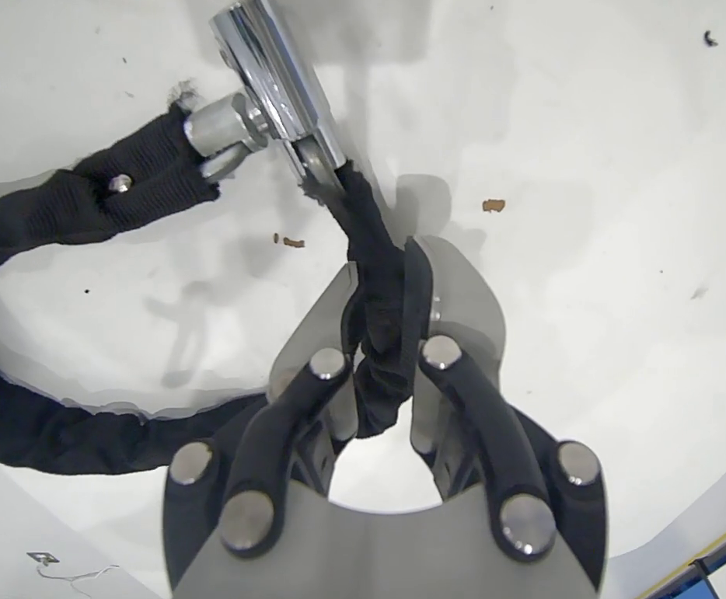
### depth check: the chrome lock cylinder at pixel x=279, y=85 beyond the spot at pixel x=657, y=329?
no

### The spot at pixel x=204, y=381 or the spot at pixel x=453, y=95: which one is farther away from the camera? Reply in plain English.
Probably the spot at pixel x=204, y=381.

### Distance from the spot at pixel x=116, y=53 to the chrome lock cylinder at pixel x=279, y=85 in mm? Reply in plain English.
Close to 50 millimeters.

